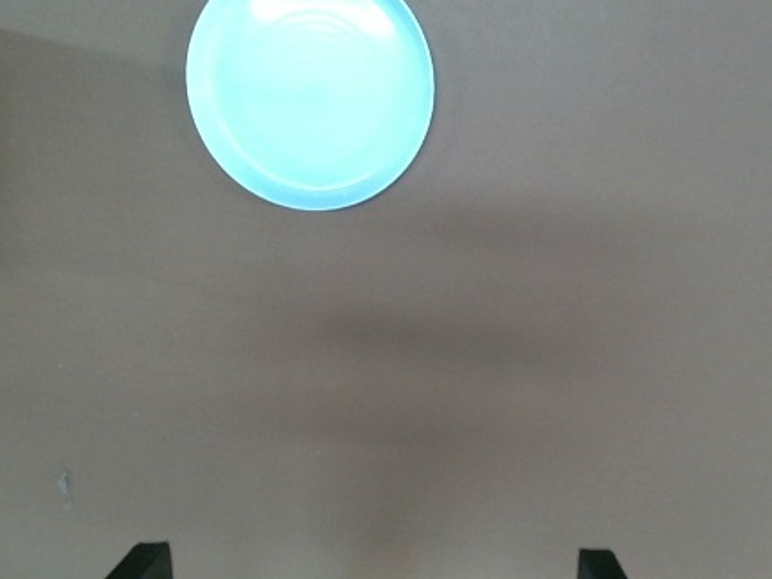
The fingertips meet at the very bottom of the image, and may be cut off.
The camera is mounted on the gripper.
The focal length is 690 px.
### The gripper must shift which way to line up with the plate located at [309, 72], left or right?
My answer: left.

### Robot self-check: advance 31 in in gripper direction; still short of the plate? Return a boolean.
False

